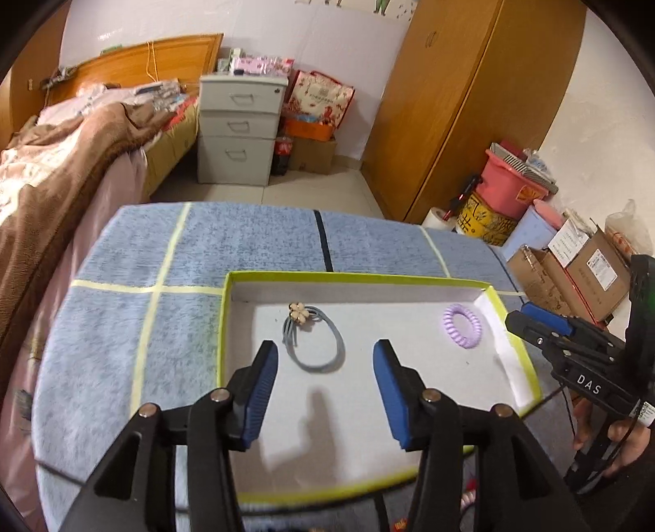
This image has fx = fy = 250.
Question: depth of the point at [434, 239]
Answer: 0.338m.

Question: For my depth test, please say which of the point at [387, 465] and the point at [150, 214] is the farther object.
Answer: The point at [150, 214].

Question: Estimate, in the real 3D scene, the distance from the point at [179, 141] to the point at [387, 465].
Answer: 1.150m.

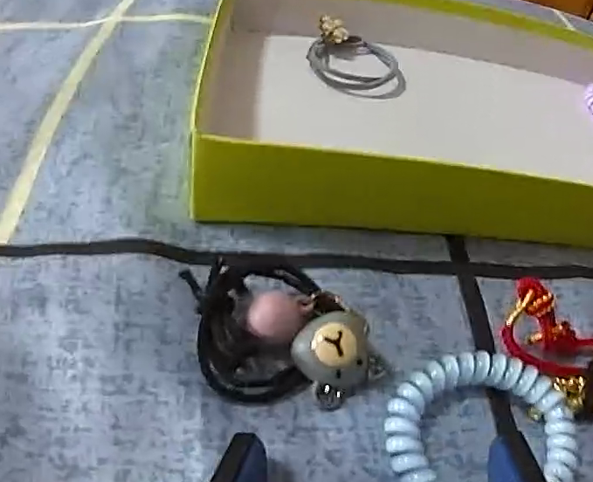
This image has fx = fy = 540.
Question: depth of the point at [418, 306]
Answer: 0.161m.

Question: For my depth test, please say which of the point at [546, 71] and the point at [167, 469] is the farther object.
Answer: The point at [546, 71].

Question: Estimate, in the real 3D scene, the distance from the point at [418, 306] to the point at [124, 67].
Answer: 0.173m.

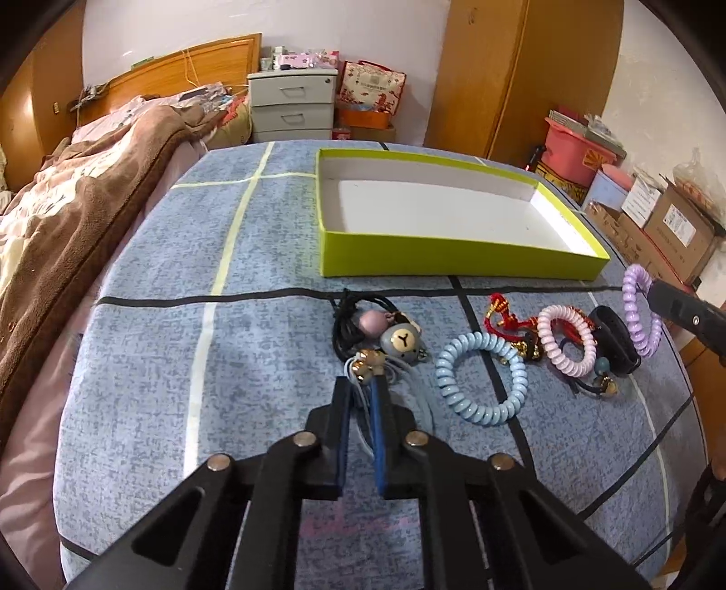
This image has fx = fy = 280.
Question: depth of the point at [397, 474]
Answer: 0.067m.

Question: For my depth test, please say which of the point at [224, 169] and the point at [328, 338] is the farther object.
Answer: The point at [224, 169].

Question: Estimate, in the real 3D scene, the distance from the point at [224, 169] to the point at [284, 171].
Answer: 0.079m.

